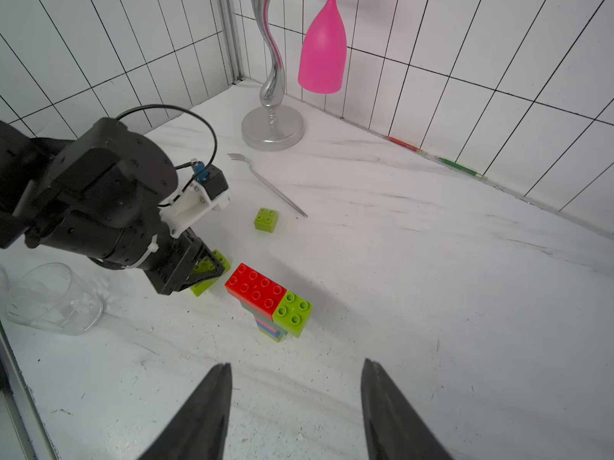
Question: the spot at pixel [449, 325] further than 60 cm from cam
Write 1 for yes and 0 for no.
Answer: 0

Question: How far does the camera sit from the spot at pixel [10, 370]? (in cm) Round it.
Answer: About 31 cm.

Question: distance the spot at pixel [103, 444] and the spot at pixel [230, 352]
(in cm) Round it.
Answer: That's roughly 16 cm.

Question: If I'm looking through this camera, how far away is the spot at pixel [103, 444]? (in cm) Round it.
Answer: Roughly 27 cm from the viewpoint.

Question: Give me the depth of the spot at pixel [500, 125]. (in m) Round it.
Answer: I'd say 0.47 m.

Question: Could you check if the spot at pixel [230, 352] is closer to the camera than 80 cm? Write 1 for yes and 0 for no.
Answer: 1

